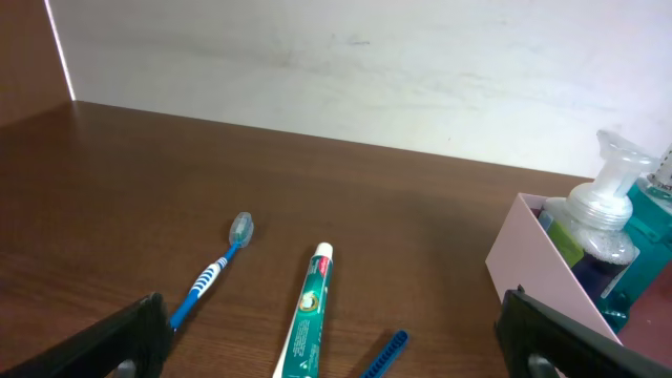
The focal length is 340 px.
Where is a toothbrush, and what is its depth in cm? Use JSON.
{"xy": [244, 225], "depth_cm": 35.2}
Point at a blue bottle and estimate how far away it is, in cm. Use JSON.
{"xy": [647, 229], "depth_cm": 25.6}
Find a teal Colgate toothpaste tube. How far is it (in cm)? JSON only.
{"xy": [299, 356], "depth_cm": 24.5}
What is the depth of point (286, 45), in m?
0.55
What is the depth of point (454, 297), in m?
0.33
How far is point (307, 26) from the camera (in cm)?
53.6
